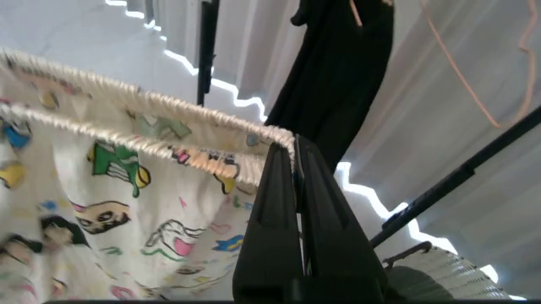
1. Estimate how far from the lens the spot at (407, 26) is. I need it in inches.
39.6 inches
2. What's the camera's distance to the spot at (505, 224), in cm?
119.6 centimeters
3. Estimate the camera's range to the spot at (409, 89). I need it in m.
1.127 meters
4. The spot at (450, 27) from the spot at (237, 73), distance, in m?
1.067 meters
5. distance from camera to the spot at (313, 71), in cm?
62.3 centimeters
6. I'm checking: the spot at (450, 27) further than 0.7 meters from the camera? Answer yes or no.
Yes
